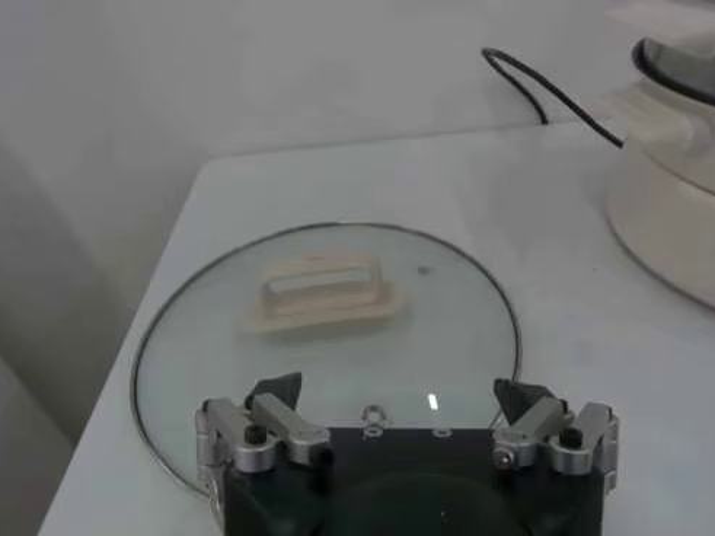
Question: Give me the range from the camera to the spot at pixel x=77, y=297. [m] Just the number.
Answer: 0.712

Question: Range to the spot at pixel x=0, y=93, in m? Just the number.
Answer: 0.542

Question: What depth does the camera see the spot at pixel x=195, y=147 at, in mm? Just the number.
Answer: 606

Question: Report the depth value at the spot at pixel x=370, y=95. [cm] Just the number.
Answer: 59.0

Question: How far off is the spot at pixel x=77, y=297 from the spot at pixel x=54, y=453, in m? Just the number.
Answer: 0.229

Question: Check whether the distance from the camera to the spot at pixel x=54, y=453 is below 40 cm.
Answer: No

